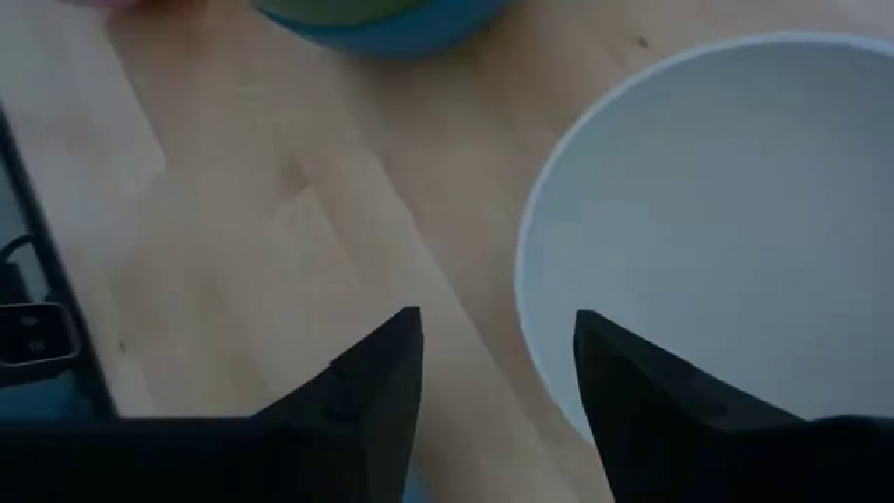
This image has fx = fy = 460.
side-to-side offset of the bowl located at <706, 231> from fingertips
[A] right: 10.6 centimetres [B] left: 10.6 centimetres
A
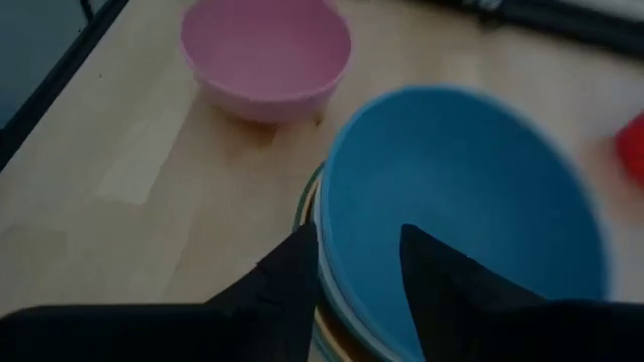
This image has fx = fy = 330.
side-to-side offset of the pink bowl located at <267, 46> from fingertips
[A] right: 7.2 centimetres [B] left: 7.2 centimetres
B
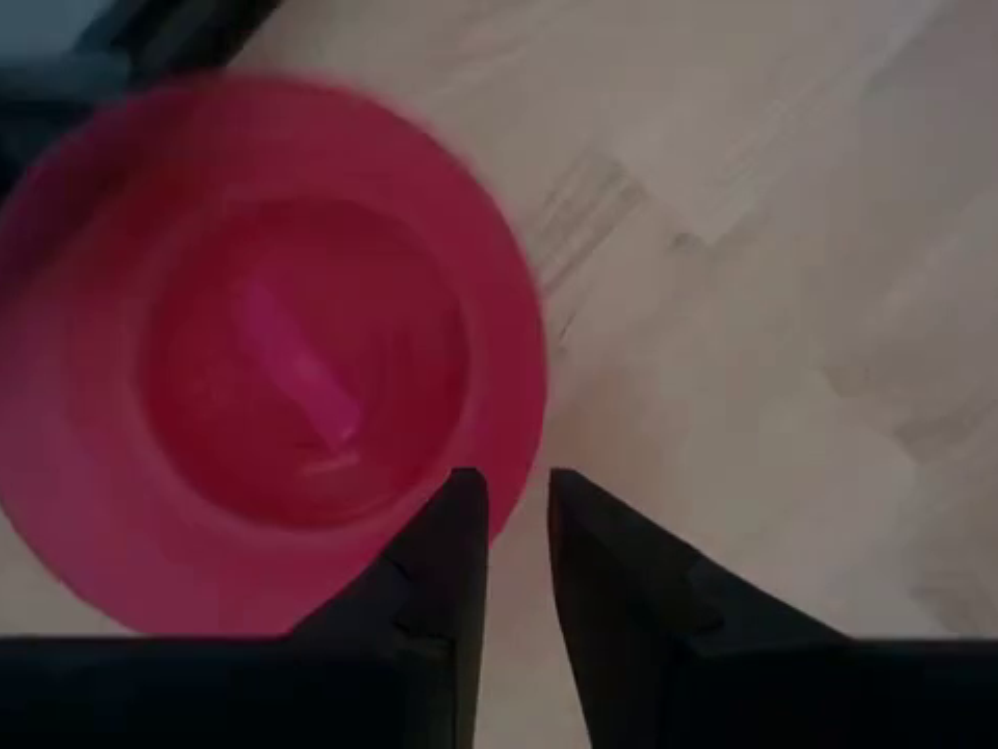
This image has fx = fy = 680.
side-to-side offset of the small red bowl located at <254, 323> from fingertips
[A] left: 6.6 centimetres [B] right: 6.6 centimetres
A
